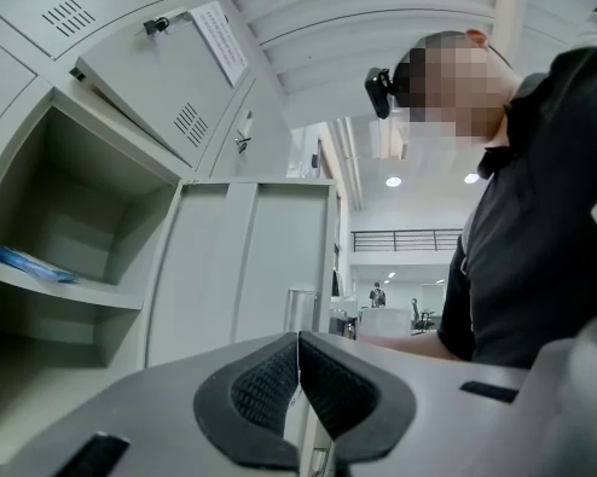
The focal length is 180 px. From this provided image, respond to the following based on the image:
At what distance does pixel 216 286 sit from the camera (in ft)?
0.724

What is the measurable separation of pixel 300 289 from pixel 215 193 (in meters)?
0.195

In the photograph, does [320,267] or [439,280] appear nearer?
[320,267]

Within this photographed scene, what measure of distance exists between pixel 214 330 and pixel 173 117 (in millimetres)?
342

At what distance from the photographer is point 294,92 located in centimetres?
146.3

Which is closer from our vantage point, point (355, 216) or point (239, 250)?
point (239, 250)

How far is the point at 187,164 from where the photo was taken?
292 millimetres

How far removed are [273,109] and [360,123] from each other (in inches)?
155.88

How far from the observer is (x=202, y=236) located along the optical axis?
249 millimetres

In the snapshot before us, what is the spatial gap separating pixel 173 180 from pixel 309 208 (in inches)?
9.88

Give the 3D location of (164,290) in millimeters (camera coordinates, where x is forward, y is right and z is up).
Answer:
(231, -201, -76)

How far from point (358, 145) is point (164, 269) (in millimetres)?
4848

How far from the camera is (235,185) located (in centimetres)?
26.5

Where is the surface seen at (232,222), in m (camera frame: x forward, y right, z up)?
(0.246, -0.092, 0.023)

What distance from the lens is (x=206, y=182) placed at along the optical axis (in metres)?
0.277

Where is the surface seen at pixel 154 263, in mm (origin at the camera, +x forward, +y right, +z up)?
(229, -216, -36)

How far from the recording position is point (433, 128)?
3243 millimetres

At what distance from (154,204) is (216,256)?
0.832ft

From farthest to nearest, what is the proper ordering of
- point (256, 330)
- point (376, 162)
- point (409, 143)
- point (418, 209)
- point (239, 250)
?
point (418, 209) > point (376, 162) > point (409, 143) > point (239, 250) > point (256, 330)

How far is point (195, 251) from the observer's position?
24.3 cm

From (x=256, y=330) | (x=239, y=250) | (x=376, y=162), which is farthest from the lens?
(x=376, y=162)

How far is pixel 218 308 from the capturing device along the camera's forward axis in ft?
0.693

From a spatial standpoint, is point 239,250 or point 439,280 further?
point 439,280
